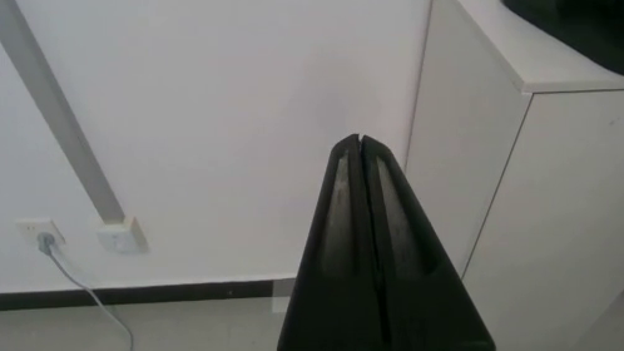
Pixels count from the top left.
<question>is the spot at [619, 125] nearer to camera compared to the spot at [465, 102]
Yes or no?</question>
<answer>Yes</answer>
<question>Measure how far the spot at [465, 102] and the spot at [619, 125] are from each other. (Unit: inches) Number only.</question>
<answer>5.7</answer>
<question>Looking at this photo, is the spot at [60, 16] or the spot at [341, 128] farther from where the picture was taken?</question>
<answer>spot at [341, 128]</answer>
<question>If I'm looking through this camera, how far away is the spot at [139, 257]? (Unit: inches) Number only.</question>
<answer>34.6</answer>
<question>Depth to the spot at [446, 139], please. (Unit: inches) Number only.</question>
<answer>19.7</answer>
